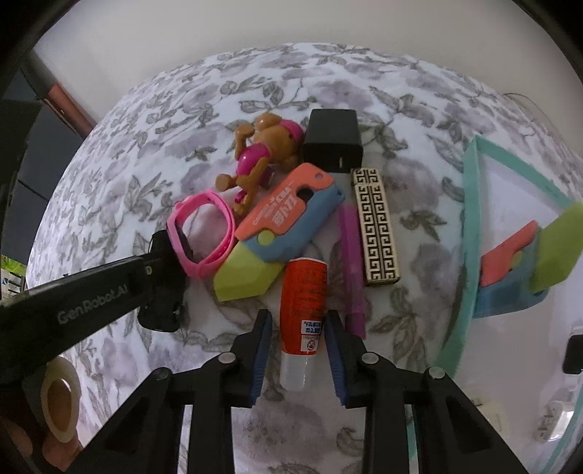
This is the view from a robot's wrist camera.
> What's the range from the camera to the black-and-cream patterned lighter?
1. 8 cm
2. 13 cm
2
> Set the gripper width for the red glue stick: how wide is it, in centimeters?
2 cm
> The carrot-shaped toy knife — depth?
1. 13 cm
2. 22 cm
1
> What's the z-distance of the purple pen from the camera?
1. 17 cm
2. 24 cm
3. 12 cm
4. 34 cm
3
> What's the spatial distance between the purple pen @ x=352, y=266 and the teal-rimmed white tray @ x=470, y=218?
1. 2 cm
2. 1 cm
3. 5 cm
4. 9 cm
4
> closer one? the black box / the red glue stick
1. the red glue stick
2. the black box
1
